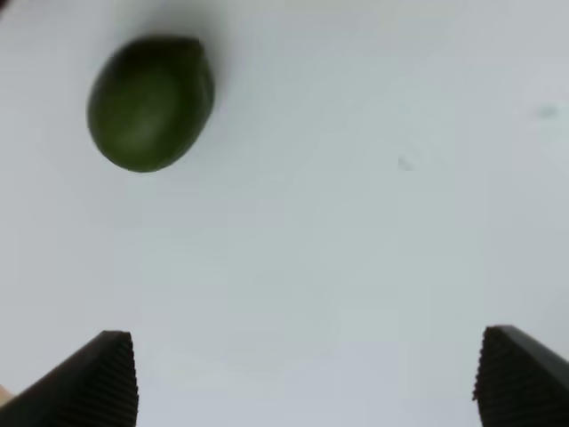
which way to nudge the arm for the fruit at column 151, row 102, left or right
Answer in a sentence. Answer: To center on the fruit at column 151, row 102, the arm must translate left.
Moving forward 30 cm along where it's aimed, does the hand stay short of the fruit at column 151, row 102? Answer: no
